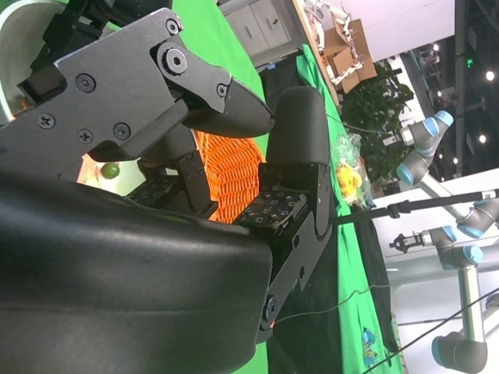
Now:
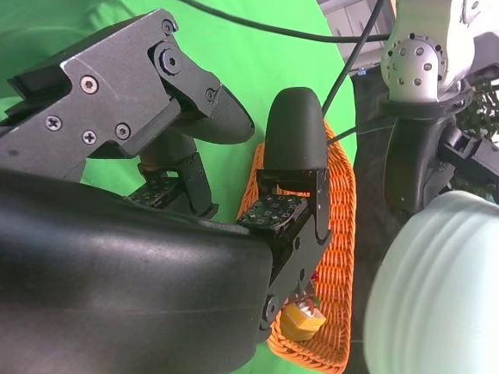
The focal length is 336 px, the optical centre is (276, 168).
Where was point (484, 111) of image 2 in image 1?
[389, 93]
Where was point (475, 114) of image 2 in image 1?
[382, 97]
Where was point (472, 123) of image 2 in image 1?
[381, 105]
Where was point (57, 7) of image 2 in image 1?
out of view
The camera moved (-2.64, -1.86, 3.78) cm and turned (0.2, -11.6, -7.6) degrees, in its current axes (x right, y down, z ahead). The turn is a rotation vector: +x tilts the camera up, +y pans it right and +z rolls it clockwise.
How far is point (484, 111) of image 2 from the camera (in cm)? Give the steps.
In image 1: (389, 93)
Lens distortion: small
With the camera's turn undone = (389, 93) rotated by (-0.2, 11.6, 7.6) degrees = (481, 109)
Parallax in x = 481 − 484 = -3 px, too small to triangulate
Depth by eye ≈ 410.0 cm
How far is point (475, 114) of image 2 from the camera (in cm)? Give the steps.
In image 1: (382, 97)
Lens distortion: small
With the camera's turn undone = (382, 97) rotated by (-0.2, 11.6, 7.6) degrees = (472, 112)
Parallax in x = 472 − 475 = -3 px, too small to triangulate
Depth by eye ≈ 413.6 cm
